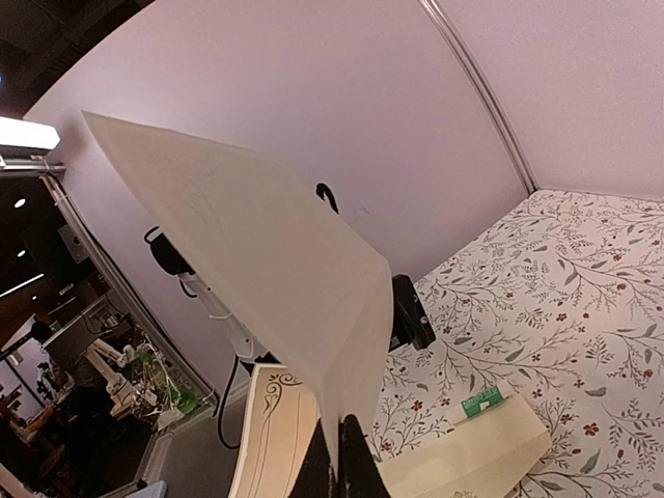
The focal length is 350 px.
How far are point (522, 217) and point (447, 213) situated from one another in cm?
19.0

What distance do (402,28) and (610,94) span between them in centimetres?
51.1

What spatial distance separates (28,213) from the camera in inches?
27.88

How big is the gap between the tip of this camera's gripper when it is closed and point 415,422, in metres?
0.417

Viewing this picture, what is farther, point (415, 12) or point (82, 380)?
point (82, 380)

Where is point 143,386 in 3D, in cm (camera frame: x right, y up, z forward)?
(-54.8, -40.1, 86.8)

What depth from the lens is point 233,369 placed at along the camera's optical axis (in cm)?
82.5

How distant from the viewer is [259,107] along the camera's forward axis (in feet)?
2.418

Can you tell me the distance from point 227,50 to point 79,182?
47.4 cm

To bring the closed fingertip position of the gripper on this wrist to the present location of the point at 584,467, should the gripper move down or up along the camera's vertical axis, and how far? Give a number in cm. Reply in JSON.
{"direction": "down", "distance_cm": 16.4}

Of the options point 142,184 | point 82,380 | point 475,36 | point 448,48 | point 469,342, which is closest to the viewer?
point 142,184

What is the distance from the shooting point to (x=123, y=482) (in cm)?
215.2

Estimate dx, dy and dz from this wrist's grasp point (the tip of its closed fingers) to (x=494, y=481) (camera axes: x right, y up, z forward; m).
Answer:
(0.158, -0.180, 0.180)

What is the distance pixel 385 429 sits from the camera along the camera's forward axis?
0.466 m

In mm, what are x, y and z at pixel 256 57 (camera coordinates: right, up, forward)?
(-174, 429, 711)

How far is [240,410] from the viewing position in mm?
743

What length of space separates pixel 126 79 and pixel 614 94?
1019mm

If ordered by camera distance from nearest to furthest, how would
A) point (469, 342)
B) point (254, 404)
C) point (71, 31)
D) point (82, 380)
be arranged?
point (254, 404) → point (469, 342) → point (71, 31) → point (82, 380)

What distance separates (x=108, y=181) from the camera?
2.328 feet

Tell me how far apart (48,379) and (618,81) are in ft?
14.248

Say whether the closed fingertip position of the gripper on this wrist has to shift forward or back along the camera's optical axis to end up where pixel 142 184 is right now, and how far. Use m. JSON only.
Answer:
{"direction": "back", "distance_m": 0.025}

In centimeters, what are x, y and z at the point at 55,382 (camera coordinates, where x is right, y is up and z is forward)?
(-279.2, -135.5, 261.3)

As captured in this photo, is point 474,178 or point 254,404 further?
point 474,178

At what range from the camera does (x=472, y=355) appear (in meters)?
0.495

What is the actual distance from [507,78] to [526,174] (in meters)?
0.278

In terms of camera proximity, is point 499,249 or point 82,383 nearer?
point 499,249

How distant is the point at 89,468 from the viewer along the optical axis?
2557mm
